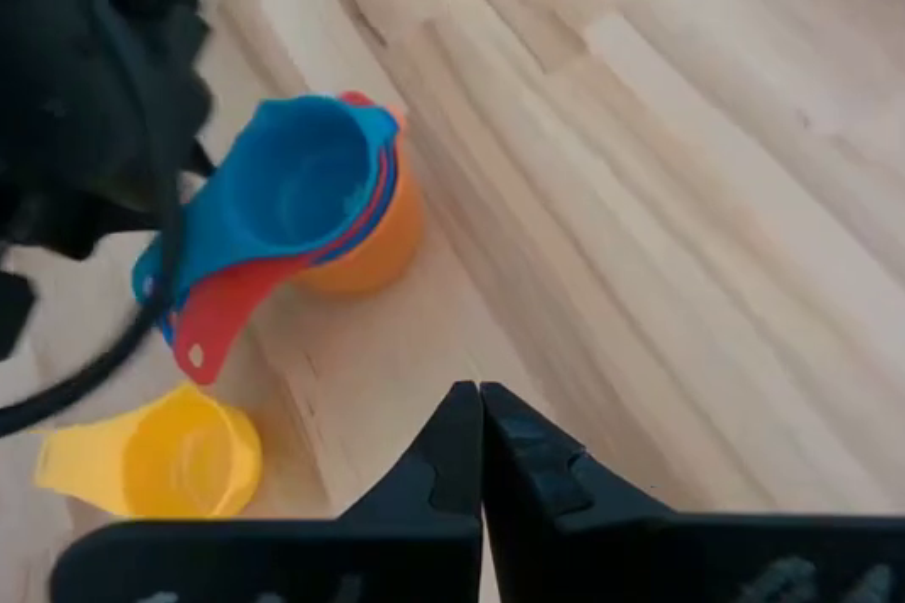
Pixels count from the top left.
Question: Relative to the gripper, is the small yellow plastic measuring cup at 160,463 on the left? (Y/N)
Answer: Y.

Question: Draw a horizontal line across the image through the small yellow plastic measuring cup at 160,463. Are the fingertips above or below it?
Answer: Above.

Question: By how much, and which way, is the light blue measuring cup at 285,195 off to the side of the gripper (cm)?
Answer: Left: 8.1 centimeters.

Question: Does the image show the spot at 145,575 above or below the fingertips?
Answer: Below.

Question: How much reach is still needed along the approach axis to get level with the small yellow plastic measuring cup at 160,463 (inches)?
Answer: 5.1 inches.

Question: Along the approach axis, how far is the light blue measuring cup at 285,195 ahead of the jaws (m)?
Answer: 0.174 meters.

